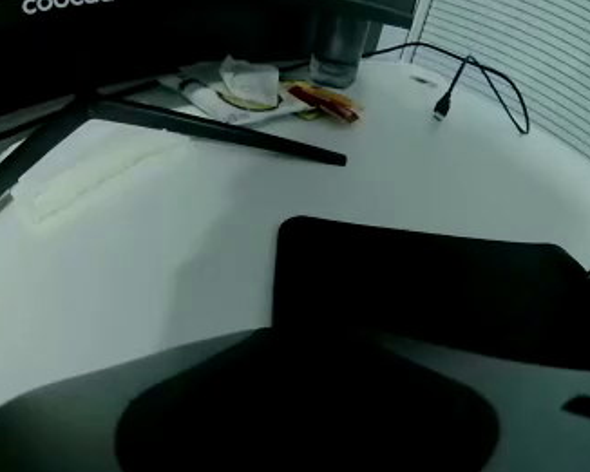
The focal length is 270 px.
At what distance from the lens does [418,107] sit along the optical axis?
36.1cm

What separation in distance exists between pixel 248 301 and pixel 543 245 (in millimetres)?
239

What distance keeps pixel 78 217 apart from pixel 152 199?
1.74 inches

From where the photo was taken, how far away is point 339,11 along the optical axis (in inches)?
6.66

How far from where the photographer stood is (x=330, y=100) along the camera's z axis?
26.3 cm

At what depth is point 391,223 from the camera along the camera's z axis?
17.7 cm

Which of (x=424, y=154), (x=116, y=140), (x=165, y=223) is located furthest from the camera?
(x=424, y=154)

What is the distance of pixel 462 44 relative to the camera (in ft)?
1.724

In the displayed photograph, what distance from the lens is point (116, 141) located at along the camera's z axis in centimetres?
17.2

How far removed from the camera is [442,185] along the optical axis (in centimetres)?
22.3

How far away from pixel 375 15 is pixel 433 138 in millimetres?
159

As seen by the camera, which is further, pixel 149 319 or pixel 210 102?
pixel 210 102

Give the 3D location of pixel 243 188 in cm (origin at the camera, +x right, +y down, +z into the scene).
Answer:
(-3.4, -3.0, 17.3)

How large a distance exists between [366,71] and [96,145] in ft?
1.543

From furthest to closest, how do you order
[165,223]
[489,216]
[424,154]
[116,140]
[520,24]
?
[520,24], [424,154], [489,216], [116,140], [165,223]

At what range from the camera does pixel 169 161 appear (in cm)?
17.6

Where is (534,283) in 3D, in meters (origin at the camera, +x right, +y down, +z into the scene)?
(0.168, 0.039, 0.156)

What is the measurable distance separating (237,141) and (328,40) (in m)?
0.231

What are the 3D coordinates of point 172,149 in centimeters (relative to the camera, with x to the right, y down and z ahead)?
(-9.1, -6.2, 18.6)

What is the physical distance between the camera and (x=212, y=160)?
187 millimetres

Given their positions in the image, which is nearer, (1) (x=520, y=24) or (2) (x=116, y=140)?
(2) (x=116, y=140)

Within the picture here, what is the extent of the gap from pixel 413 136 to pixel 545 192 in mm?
190

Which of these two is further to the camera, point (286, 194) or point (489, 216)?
point (489, 216)
